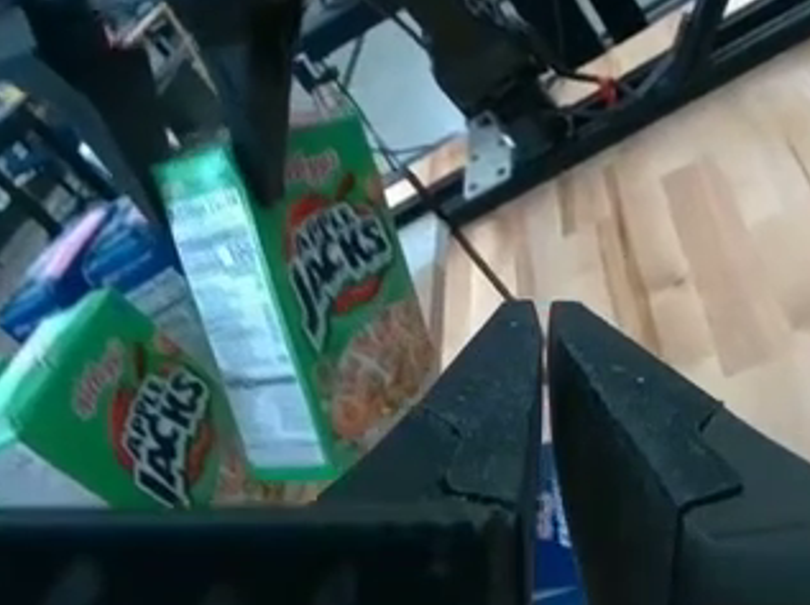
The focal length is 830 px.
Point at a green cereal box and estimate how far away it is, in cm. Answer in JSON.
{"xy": [292, 264], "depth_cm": 28.0}
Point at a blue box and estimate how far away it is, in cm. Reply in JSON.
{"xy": [54, 287], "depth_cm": 37.4}
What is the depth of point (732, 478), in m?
0.06
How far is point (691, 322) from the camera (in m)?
0.51
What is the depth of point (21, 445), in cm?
26.2
